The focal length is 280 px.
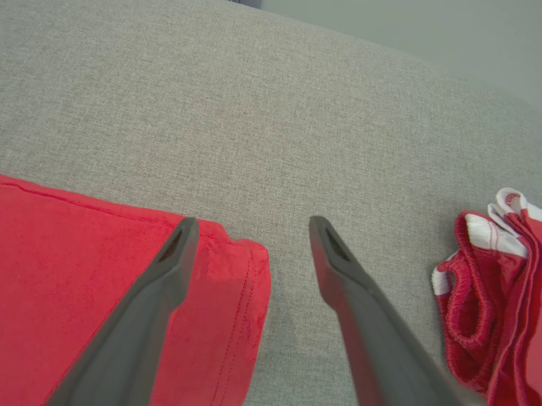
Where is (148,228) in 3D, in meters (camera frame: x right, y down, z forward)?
(-0.081, 0.017, 0.177)

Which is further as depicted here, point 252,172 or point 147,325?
point 252,172

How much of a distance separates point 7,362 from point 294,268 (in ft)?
0.623

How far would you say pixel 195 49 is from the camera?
0.237m

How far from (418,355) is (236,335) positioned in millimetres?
125

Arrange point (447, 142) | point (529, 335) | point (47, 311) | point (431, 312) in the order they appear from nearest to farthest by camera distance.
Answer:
point (47, 311) → point (529, 335) → point (431, 312) → point (447, 142)

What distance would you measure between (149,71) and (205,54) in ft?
0.170

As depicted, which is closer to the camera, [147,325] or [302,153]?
[147,325]

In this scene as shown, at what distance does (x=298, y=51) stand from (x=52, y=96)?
0.217m

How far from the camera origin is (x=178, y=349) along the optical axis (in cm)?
15.7

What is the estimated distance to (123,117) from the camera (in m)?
0.199

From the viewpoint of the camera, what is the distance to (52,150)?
0.588ft

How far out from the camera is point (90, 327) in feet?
0.523

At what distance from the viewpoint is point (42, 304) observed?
0.509ft

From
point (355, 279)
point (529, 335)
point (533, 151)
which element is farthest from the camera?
point (533, 151)

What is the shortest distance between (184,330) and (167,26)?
251mm

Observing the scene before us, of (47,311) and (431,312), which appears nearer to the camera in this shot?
(47,311)

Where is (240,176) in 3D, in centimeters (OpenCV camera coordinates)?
(-2.4, -2.1, 21.1)

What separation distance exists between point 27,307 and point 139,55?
0.204 m

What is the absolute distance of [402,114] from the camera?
0.907ft

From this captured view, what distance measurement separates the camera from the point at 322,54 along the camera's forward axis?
277 millimetres

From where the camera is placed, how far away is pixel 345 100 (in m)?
0.263

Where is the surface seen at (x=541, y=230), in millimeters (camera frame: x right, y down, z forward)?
(187, 19, 205)
